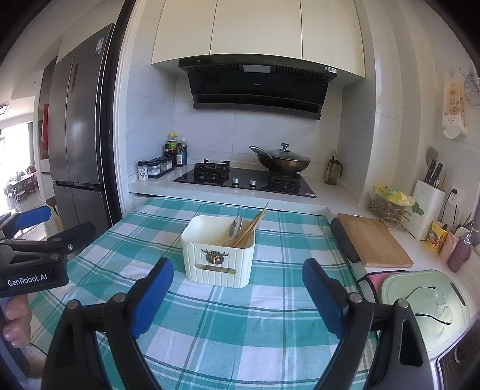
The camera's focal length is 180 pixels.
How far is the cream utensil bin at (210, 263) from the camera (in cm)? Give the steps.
True size ≈ 15.3 cm
Edges: (182, 245), (253, 255)
Size in the image = √((253 - 182)² + (255 - 245)²) = 72 px
Distance from the camera = focal length × true size / size in the image = 180 × 15.3 / 72 = 38.2 cm
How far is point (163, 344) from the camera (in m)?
0.255
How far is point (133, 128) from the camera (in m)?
0.830
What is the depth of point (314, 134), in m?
1.163
